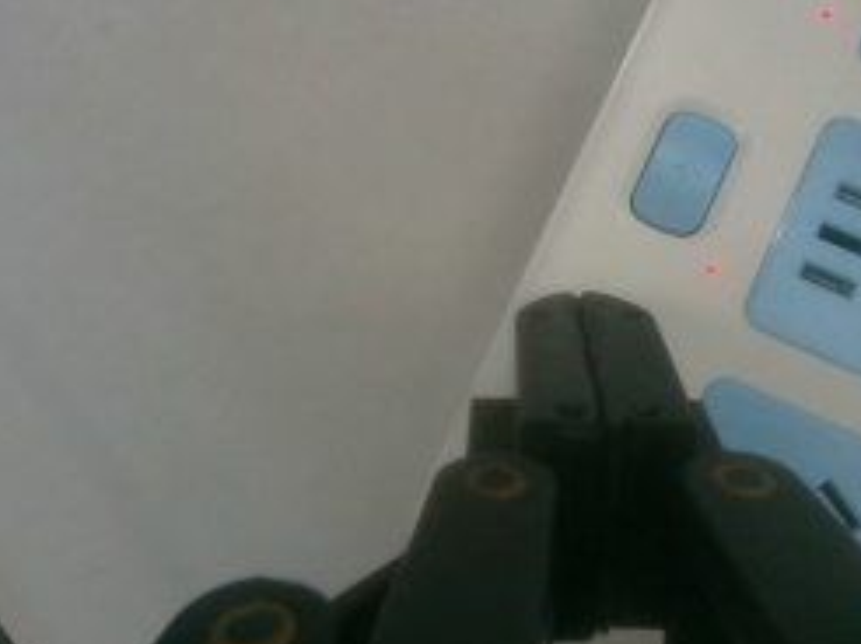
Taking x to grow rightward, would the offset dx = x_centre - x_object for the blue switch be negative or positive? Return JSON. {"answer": "negative"}
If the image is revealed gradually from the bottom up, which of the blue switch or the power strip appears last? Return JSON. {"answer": "the power strip"}
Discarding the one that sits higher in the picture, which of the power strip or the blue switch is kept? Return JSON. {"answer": "the blue switch"}
